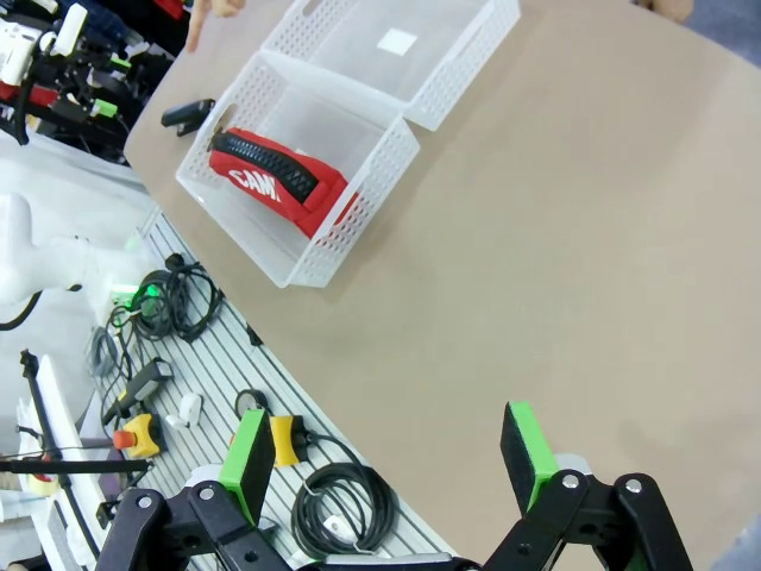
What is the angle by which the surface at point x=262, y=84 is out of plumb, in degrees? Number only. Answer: 6
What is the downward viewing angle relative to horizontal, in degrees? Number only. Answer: 60
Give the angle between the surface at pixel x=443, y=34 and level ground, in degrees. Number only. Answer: 1
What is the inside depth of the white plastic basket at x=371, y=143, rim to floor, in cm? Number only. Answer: 7.1
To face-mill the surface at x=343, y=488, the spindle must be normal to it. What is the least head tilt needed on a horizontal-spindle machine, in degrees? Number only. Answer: 88
